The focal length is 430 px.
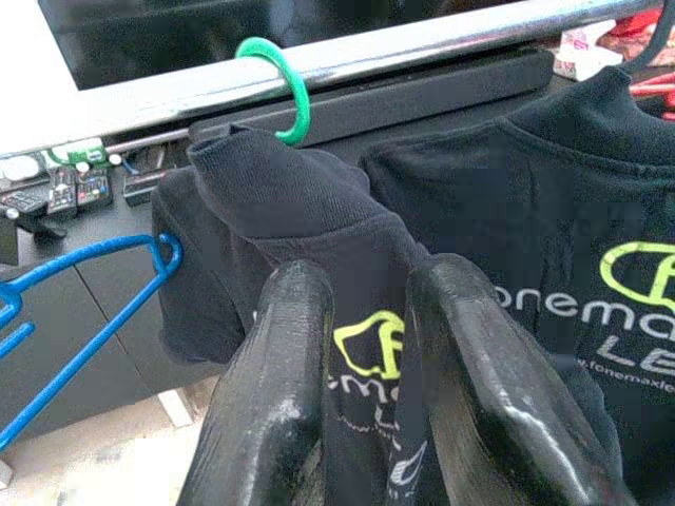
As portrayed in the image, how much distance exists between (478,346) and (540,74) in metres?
1.017

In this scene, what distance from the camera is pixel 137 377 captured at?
81.9cm

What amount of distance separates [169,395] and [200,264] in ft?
2.509

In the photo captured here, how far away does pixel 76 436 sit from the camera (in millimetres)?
998

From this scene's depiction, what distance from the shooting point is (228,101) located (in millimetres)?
185

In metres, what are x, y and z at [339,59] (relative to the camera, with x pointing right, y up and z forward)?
(-0.001, 0.088, 0.195)

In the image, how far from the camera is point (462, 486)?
0.216 feet

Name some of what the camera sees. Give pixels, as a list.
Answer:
- green plastic hanger (301,98)

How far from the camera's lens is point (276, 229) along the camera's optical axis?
6.92 inches

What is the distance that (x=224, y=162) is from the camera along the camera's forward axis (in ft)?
0.551

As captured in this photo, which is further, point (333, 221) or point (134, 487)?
point (134, 487)

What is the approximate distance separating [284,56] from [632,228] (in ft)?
0.663

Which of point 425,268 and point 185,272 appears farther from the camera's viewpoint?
point 185,272

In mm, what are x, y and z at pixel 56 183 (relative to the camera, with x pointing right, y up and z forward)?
(-543, 131, 810)

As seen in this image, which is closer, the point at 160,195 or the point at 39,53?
the point at 160,195

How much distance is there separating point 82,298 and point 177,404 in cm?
36.1

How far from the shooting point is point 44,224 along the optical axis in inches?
28.38

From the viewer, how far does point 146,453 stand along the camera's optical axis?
37.45 inches
